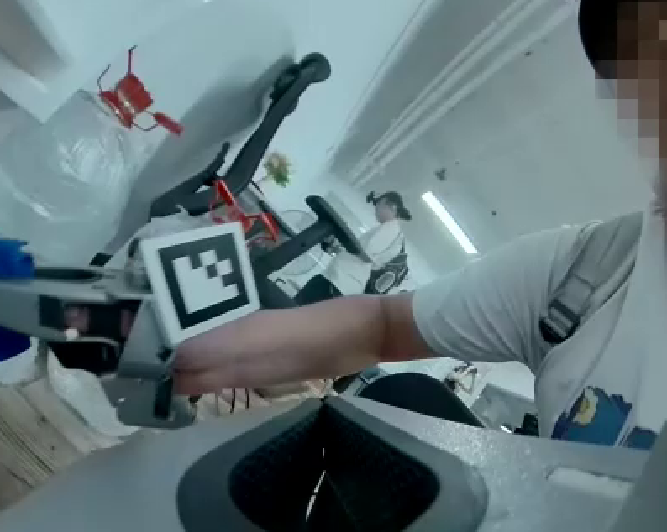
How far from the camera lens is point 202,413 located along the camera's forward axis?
0.607m

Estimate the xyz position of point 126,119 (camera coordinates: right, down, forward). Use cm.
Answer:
(-30.0, -21.4, 27.4)

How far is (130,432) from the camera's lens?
37.2cm

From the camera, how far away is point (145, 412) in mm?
141

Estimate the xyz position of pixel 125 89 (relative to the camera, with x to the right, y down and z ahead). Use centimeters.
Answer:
(-29.4, -25.2, 25.2)

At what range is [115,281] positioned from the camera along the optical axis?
138 millimetres

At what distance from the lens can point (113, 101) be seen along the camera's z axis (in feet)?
0.799

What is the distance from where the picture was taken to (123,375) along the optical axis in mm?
127

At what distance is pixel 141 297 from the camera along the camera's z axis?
12.4 cm

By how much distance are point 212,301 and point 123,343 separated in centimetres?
6.6

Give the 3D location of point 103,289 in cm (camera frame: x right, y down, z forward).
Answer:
(-14.1, 1.5, 12.3)

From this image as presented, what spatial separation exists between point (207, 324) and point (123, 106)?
1.190 ft

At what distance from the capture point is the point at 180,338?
13.5cm

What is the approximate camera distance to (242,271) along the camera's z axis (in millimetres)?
167

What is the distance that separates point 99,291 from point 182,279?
2.10 inches
